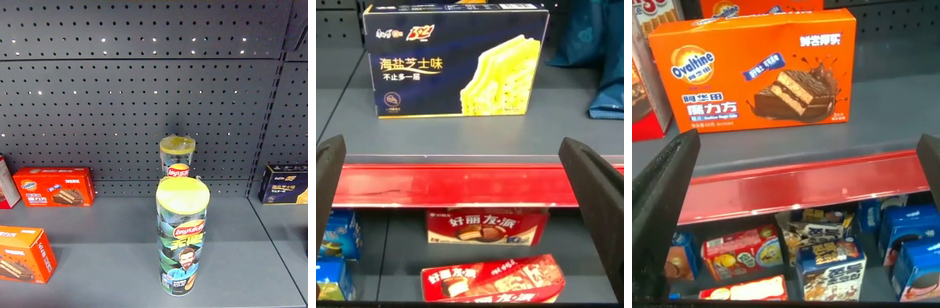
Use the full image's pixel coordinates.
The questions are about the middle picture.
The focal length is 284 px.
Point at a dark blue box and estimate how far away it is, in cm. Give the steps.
Position in the image: (456, 62)
Edges: (370, 62), (539, 58)
Span in pixels = √((539 - 370)² + (62 - 58)²) = 169 px
Actual span ≈ 17.5 cm
Depth = focal length × actual span / span in pixels = 284 × 17.5 / 169 = 29.4 cm
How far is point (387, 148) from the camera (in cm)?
26.5
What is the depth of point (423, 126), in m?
0.296
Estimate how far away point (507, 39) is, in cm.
28.7
